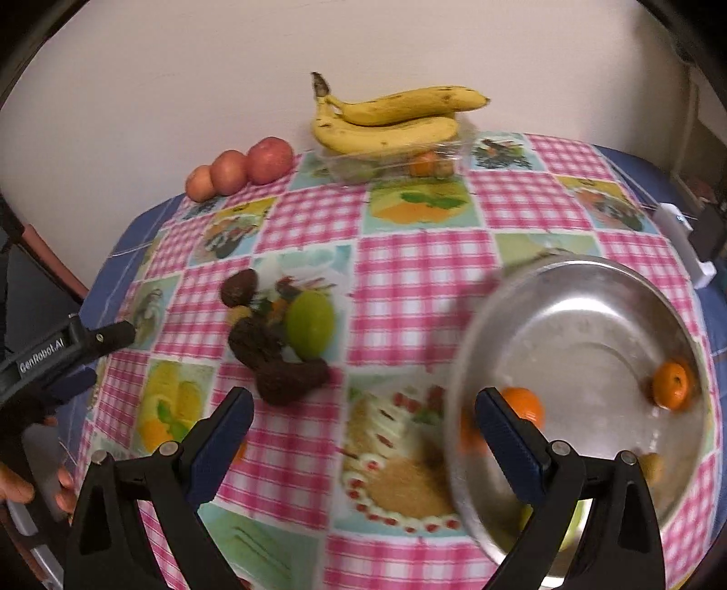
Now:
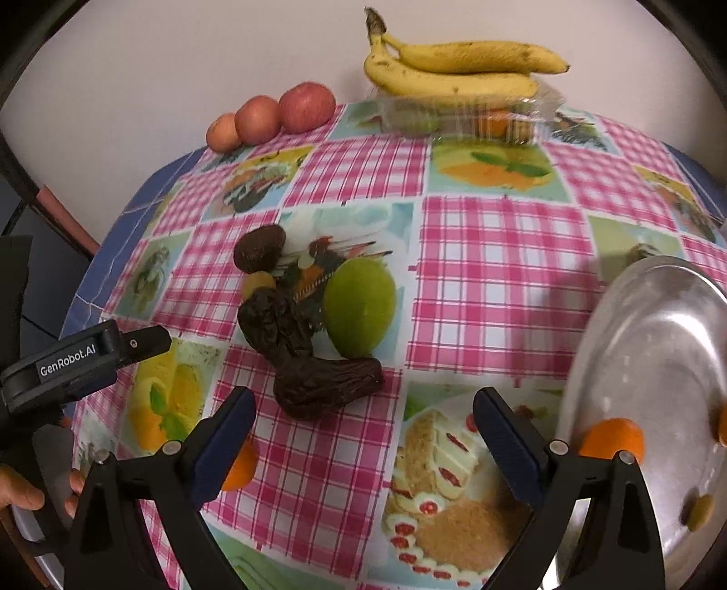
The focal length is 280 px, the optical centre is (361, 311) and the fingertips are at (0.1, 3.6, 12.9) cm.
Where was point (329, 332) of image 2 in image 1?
[291, 345]
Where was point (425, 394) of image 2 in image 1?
[361, 382]
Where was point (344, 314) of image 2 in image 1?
[299, 332]
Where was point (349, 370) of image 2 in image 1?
[305, 369]
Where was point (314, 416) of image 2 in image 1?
[285, 406]
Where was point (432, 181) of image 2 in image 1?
[367, 224]
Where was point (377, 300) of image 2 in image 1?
[320, 320]
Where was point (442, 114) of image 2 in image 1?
[375, 164]
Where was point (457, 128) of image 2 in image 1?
[389, 173]
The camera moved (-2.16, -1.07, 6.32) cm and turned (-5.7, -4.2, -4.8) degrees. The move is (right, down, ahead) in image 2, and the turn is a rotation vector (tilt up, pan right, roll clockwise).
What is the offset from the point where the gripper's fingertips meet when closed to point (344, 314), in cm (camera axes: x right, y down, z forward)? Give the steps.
Same point in image 1: (299, 332)
Lens distortion: small
With the camera's turn undone = (299, 332) rotated by (5.7, 4.2, 4.8) degrees = (320, 300)
Disparity in x = 320 − 344 = -24 px
Pixels from centre = 320 − 361 = -41 px
Depth = (focal length × move right − pixels from centre × move ahead) / disparity = (280 × (-2.16) − (-41) × 6.32) / (-24) = (-604.8 − (-259.12)) / (-24) = -345.68 / (-24) = 14.4 cm
Right of the camera = (x − centre x) × depth / focal length = (344 − 361) × 14.4 / 280 = -0.9 cm
Down from the camera = (y − centre y) × depth / focal length = (314 − 311) × 14.4 / 280 = 0.2 cm
Offset = (right, down, depth) − fingertips = (-0.9, 0.2, 14.4) − (0.1, 3.6, 12.9) = (-1.0, -3.4, 1.5) cm
Would the fingertips close on that exact spot? no
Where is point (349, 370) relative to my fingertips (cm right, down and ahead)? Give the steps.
Same point in image 1: (305, 369)
Lens distortion: small
With the camera's turn undone = (305, 369) rotated by (5.7, 4.2, 4.8) degrees = (323, 336)
Disparity in y = 336 − 370 = -34 px
Pixels from centre = 336 − 311 = 25 px
Depth = (focal length × move down − pixels from centre × move ahead) / disparity = (280 × (-1.07) − 25 × 6.32) / (-34) = (-299.6 − 158) / (-34) = -457.6 / (-34) = 13.5 cm
Right of the camera = (x − centre x) × depth / focal length = (349 − 361) × 13.5 / 280 = -0.6 cm
Down from the camera = (y − centre y) × depth / focal length = (370 − 311) × 13.5 / 280 = 2.8 cm
Offset = (right, down, depth) − fingertips = (-0.6, 2.8, 13.5) − (0.1, 3.6, 12.9) = (-0.7, -0.8, 0.6) cm
Would the fingertips close on that exact spot? maybe
